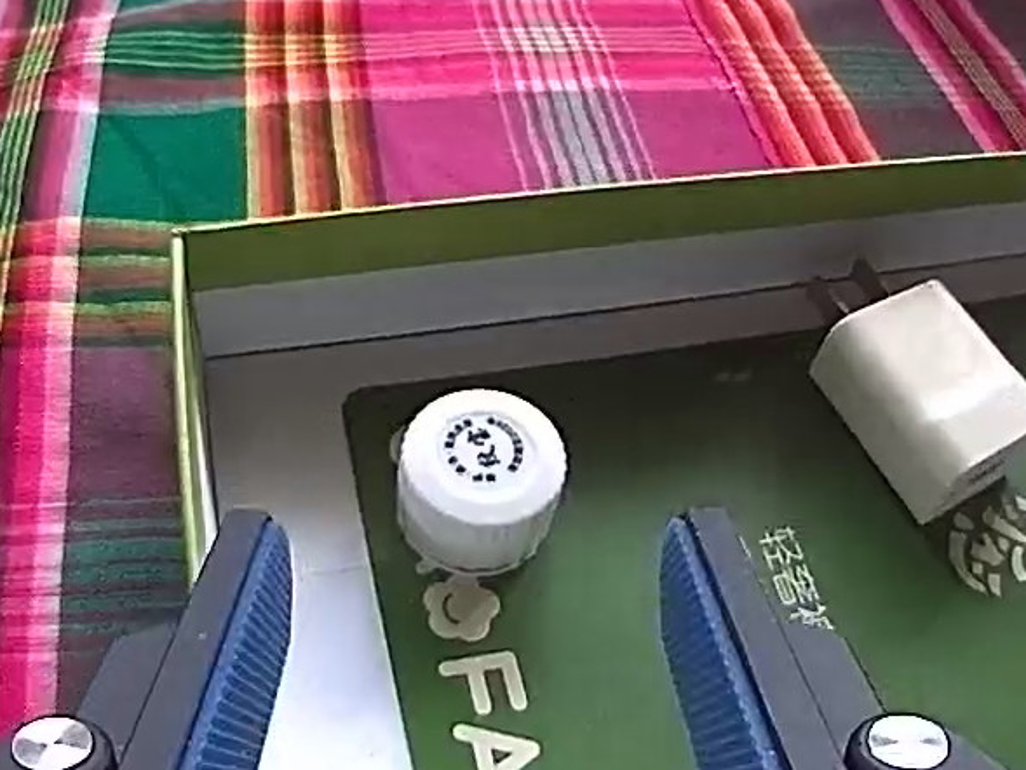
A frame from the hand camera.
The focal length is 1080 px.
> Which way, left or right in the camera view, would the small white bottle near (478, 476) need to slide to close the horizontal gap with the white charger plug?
Right
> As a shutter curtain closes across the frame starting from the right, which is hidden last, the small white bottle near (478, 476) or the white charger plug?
The small white bottle
